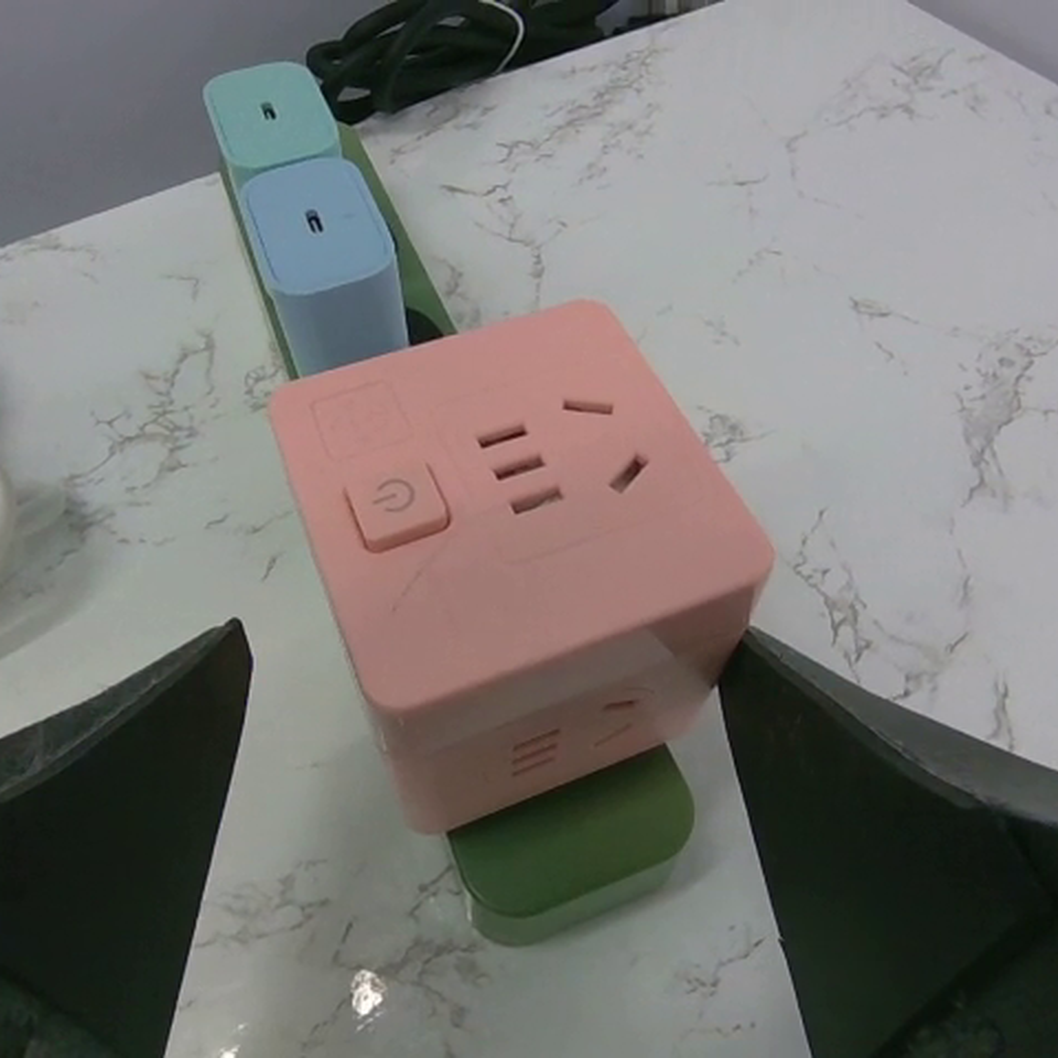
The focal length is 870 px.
[INFO] 3D distance between the socket @ (x=552, y=618) and the light blue plug @ (x=322, y=243): 107 millimeters
[INFO] the socket @ (x=552, y=618) range from camera: 113 millimeters
[INFO] the light blue plug @ (x=322, y=243) depth value: 179 millimeters
[INFO] estimated width of the socket @ (x=552, y=618): 58 millimeters
